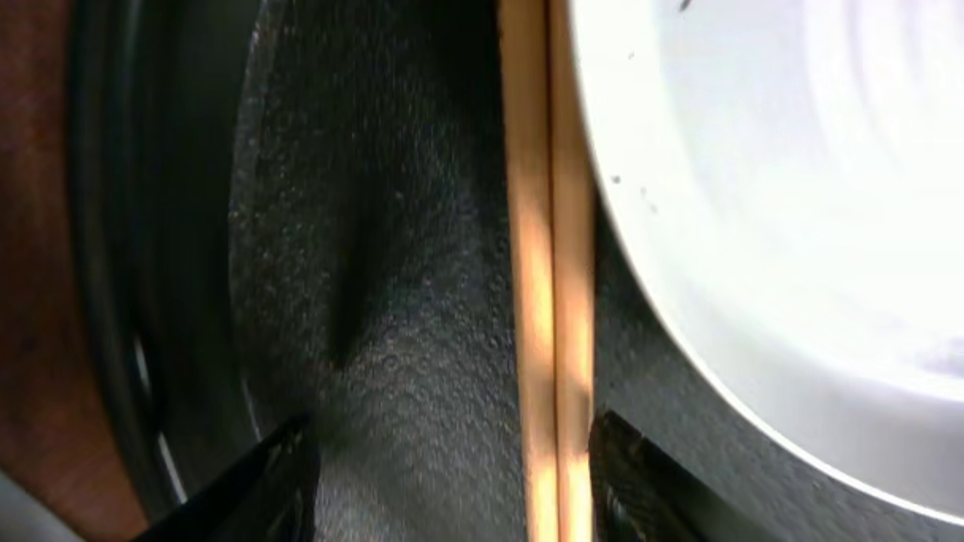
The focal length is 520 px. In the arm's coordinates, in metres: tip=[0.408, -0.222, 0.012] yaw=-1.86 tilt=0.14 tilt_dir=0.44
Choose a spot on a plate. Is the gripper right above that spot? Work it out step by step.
Plate: pixel (774, 209)
Spot straight below the gripper: (463, 390)
Error right in the picture ~ 0.054 m
Error up in the picture ~ 0.043 m
Picture right, in the arm's axes = (cos(yaw), sin(yaw)) = (cos(-1.86), sin(-1.86)) = (-0.285, -0.958)
Picture up, in the arm's axes = (-sin(yaw), cos(yaw)) = (0.958, -0.285)
Move = error right * picture right + error up * picture up = 0.054 * (-0.285, -0.958) + 0.043 * (0.958, -0.285) = (0.026, -0.064) m
Goal = tip + move = (0.408, -0.222) + (0.026, -0.064) = (0.434, -0.286) m
Distance to move = sqrt(0.026**2 + (-0.064)**2) = 0.069 m
Lined up (within 0.02 m)? 0.069 >= 0.02, so no
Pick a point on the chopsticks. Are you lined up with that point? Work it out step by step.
Chopsticks: pixel (552, 289)
Spot straight below the gripper: (463, 390)
Error right in the picture ~ 0.016 m
Error up in the picture ~ 0.028 m
Picture right, in the arm's axes = (cos(yaw), sin(yaw)) = (cos(-1.86), sin(-1.86)) = (-0.285, -0.958)
Picture up, in the arm's axes = (-sin(yaw), cos(yaw)) = (0.958, -0.285)
Move = error right * picture right + error up * picture up = 0.016 * (-0.285, -0.958) + 0.028 * (0.958, -0.285) = (0.022, -0.023) m
Goal = tip + move = (0.408, -0.222) + (0.022, -0.023) = (0.430, -0.245) m
Distance to move = sqrt(0.022**2 + (-0.023)**2) = 0.032 m
Lined up (within 0.02 m)? 0.032 >= 0.02, so no
